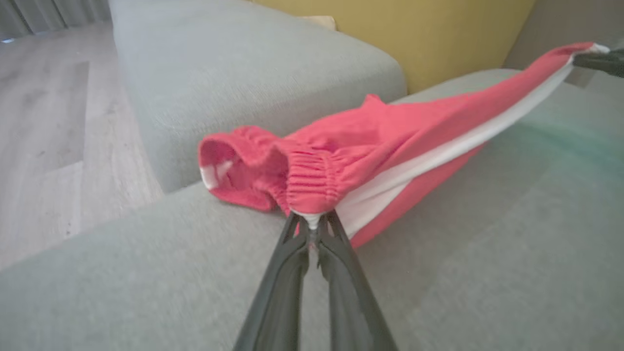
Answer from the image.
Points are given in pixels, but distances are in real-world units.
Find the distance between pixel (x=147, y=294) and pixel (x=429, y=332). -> About 16.4 cm
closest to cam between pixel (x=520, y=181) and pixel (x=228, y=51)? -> Pixel (x=520, y=181)
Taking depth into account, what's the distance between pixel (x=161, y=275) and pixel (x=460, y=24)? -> About 64.9 cm
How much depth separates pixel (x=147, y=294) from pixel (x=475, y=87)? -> About 23.3 cm
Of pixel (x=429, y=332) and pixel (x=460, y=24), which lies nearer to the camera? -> Pixel (x=429, y=332)
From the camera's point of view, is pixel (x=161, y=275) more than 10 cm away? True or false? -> True
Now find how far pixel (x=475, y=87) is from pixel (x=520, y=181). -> About 24.9 cm
